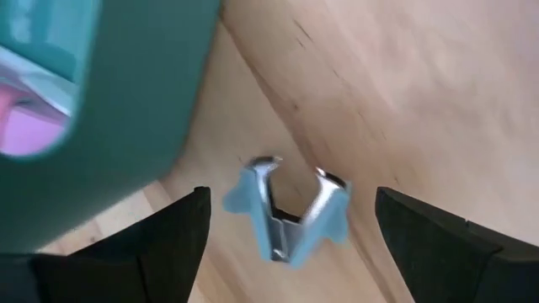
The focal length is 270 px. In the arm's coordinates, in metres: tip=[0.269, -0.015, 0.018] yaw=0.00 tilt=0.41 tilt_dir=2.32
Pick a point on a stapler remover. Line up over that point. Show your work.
Stapler remover: at (286, 220)
Where the gripper would land: (308, 189)
Error right in the picture ~ -0.008 m
Error up in the picture ~ -0.013 m
Picture right, in the arm's axes = (cos(yaw), sin(yaw)) = (cos(0.00), sin(0.00)) = (1.000, 0.000)
Picture up, in the arm's axes = (-sin(yaw), cos(yaw)) = (0.000, 1.000)
Move = error right * picture right + error up * picture up = -0.008 * (1.000, 0.000) + (-0.013) * (0.000, 1.000) = (-0.008, -0.013) m
Goal = tip + move = (0.269, -0.015) + (-0.008, -0.013) = (0.261, -0.028) m
Distance to move = sqrt((-0.008)**2 + (-0.013)**2) = 0.015 m
Lined up before moving (within 0.02 m)? 0.015 < 0.02, so yes
